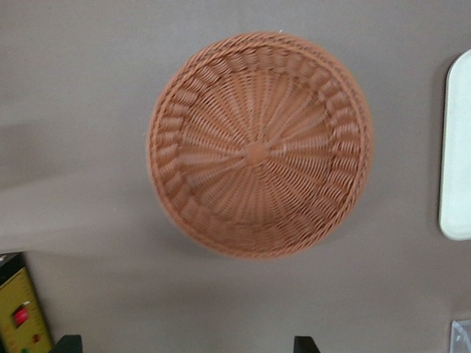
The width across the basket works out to 0.29 metres.
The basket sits 0.50 metres from the camera.
